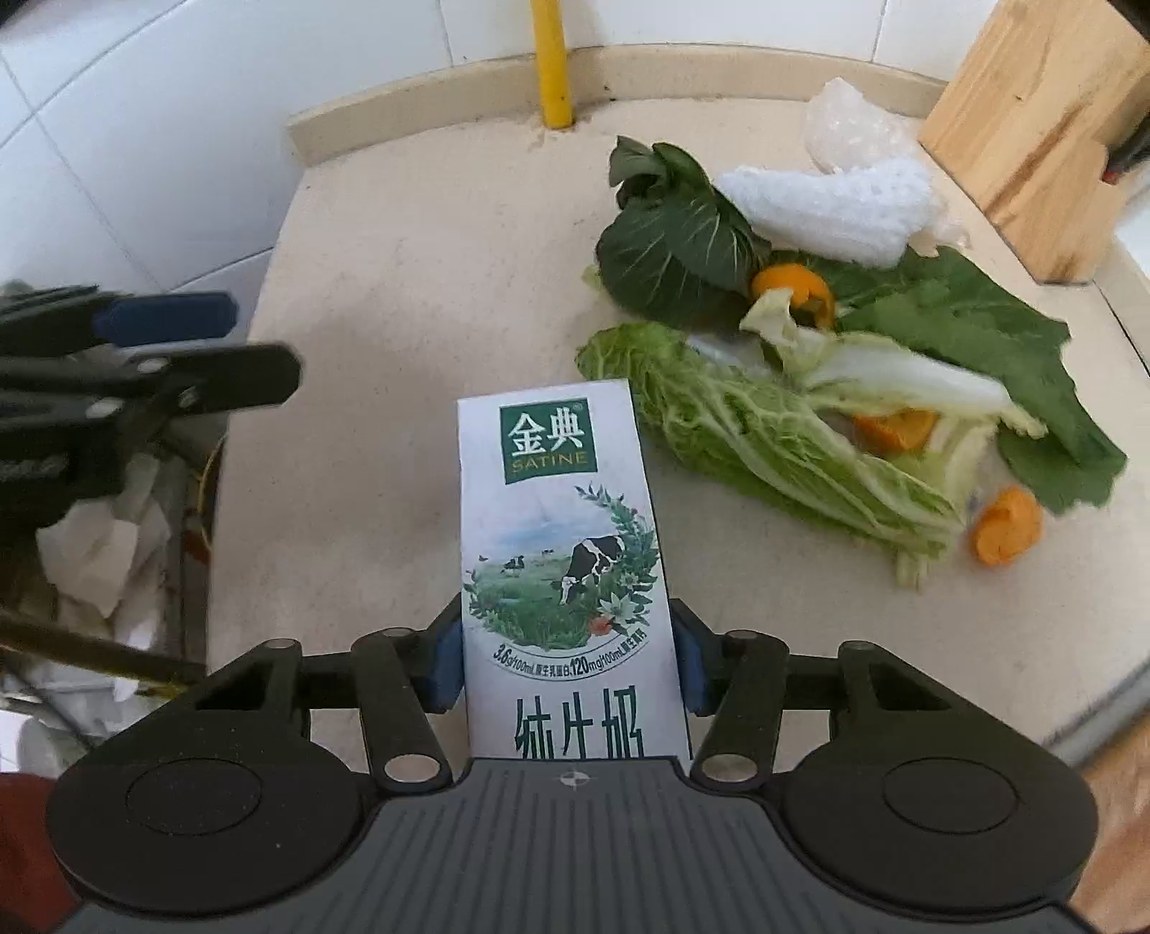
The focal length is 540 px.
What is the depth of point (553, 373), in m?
0.209
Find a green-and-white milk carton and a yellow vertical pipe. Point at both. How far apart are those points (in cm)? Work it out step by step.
Green-and-white milk carton: pixel (568, 644), depth ≈ 10.8 cm
Yellow vertical pipe: pixel (553, 59), depth ≈ 24.7 cm
Gap across the image ≈ 28.9 cm
Depth gap = 24.7 - 10.8 = 13.9 cm
Total distance = √(gap across the image² + depth gap²) = √(28.9² + 13.9²) = 32.1 cm
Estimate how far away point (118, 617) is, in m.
0.463
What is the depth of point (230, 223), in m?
0.336
